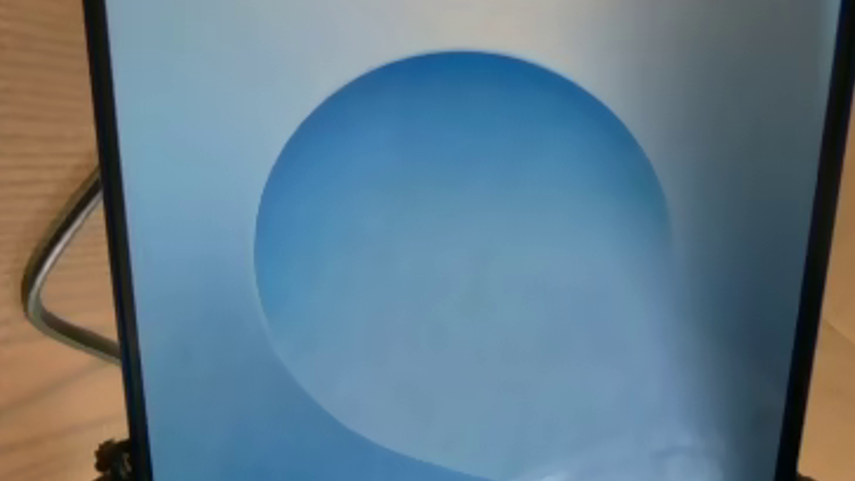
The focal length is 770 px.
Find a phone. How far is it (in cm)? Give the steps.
Pixel: (473, 38)
Edge pixels: (111, 246), (827, 246)
Span in pixels = 827 - 111 = 716 px
Physical span ≈ 7.4 cm
Depth = focal length · physical span / span in pixels = 770 · 7.4 / 716 = 8.0 cm
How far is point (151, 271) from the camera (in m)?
0.079
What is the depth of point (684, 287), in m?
0.080
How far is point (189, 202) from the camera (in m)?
0.078
